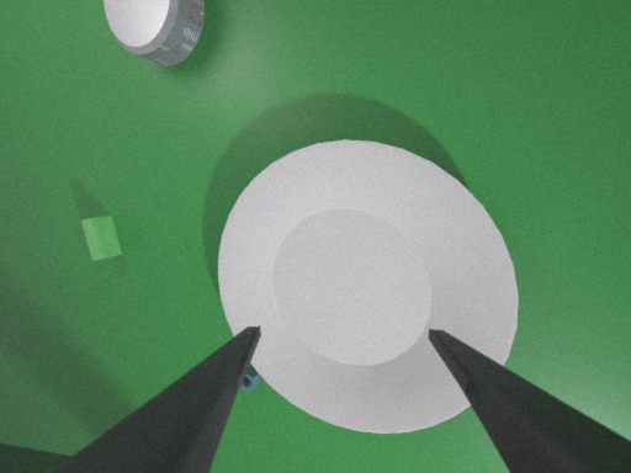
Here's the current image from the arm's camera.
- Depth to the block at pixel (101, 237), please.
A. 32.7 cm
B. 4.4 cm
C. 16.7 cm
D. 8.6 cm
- A
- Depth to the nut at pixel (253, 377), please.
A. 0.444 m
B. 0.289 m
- B
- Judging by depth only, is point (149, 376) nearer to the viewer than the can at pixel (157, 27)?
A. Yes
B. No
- B
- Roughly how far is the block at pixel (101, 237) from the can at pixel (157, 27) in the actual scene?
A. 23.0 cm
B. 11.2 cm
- A
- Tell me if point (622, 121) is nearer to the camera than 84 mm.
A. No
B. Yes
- A
